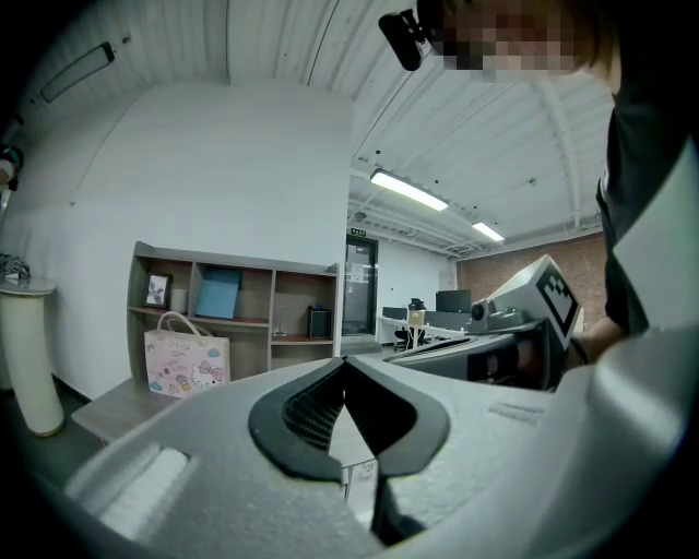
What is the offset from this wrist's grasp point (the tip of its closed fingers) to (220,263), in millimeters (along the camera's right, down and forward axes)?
(-487, -101, 432)

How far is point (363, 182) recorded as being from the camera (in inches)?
89.75

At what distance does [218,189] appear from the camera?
651 mm

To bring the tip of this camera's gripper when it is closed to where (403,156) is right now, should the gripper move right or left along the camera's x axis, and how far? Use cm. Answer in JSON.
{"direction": "right", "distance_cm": 71.7}

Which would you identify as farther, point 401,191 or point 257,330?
point 401,191

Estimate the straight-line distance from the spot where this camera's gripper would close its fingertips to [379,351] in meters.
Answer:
3.733

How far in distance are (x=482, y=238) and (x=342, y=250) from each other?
15.074ft

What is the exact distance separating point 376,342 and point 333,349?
10.660ft

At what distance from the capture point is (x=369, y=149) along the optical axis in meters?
1.674

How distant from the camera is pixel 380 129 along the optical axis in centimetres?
138.1

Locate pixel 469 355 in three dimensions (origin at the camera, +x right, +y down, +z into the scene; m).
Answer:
(0.084, 0.054, 0.091)

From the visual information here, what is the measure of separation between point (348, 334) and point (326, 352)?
119.72 inches

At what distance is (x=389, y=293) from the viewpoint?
4.027 m

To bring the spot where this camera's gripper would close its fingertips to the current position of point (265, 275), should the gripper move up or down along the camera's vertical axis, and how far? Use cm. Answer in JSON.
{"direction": "up", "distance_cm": 5.6}

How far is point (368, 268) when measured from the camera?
156.02 inches

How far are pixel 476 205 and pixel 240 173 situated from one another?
11.662ft

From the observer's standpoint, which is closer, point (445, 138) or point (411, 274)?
point (445, 138)

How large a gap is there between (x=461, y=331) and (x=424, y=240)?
2981mm

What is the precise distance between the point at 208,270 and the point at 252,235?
0.833 ft

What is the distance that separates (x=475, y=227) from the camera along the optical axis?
255.4 cm

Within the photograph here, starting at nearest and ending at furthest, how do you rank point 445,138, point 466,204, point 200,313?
1. point 200,313
2. point 445,138
3. point 466,204

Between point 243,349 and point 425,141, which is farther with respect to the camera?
point 425,141

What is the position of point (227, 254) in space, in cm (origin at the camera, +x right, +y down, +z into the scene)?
(-52.5, -9.5, 64.3)

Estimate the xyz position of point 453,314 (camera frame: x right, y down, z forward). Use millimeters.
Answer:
(1561, 561, 2096)

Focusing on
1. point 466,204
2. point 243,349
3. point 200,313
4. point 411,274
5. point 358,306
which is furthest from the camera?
point 411,274

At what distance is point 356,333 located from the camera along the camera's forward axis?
3666 millimetres

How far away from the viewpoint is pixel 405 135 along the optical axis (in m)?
1.416
